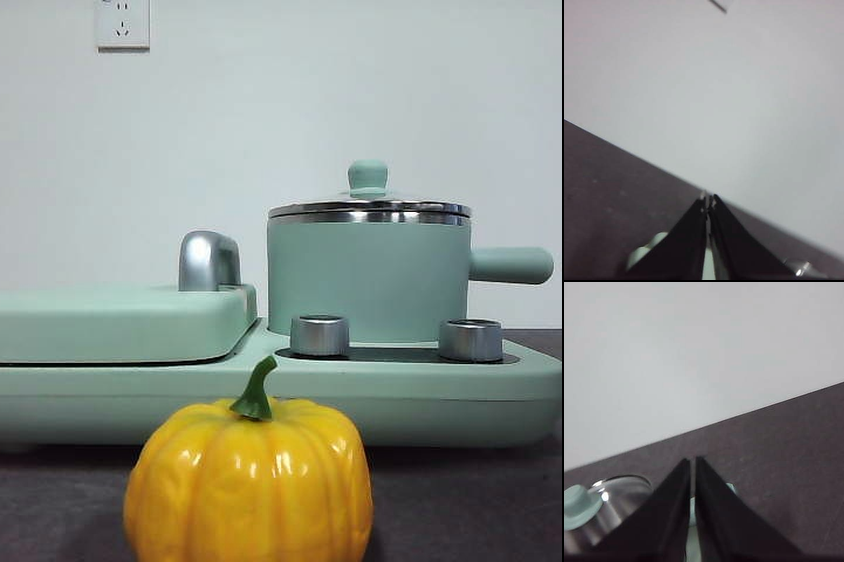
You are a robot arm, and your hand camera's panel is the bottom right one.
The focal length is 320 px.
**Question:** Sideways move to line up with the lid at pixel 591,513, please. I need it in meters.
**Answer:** 0.106 m left

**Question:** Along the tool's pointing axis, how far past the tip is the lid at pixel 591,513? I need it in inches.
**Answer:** 6.4 in

